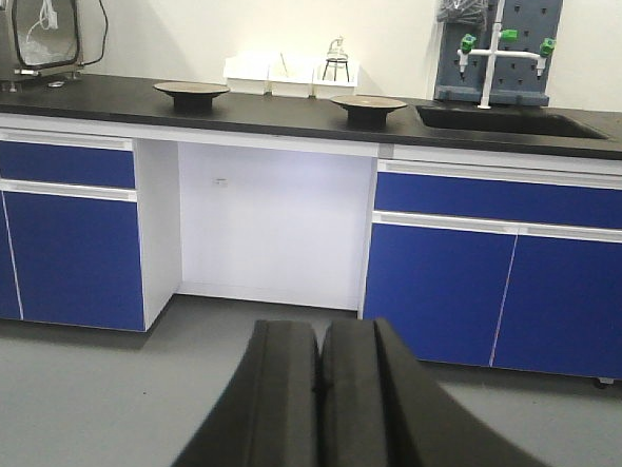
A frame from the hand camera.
### The surface at (11, 372) is how far from the camera?
Around 1.58 m.

### The surface at (195, 160) is how far from the camera?
Around 1.82 m.

### The surface at (317, 466) is how far from the camera?
Around 0.07 m.

